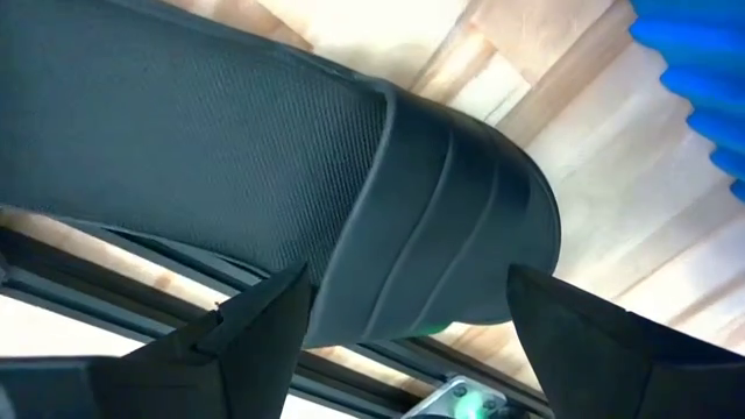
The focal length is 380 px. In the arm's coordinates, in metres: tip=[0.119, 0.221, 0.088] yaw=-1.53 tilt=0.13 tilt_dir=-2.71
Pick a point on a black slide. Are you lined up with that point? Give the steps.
Black slide: pixel (192, 135)
Where the gripper would land: (399, 227)
Gap right in the picture ≈ -0.074 m
Gap up in the picture ≈ 0.030 m
Picture right, in the arm's axes = (cos(yaw), sin(yaw)) = (cos(-1.53), sin(-1.53)) = (0.041, -0.999)
Picture up, in the arm's axes = (-sin(yaw), cos(yaw)) = (0.999, 0.041)
Move = gap right × picture right + gap up × picture up = -0.074 × (0.041, -0.999) + 0.030 × (0.999, 0.041) = (0.027, 0.075) m
Target = tip + move = (0.119, 0.221) + (0.027, 0.075) = (0.146, 0.296) m
Distance to move = √(0.027² + 0.075²) = 0.080 m
Lined up (within 0.02 m)? 0.080 ≥ 0.02, so no
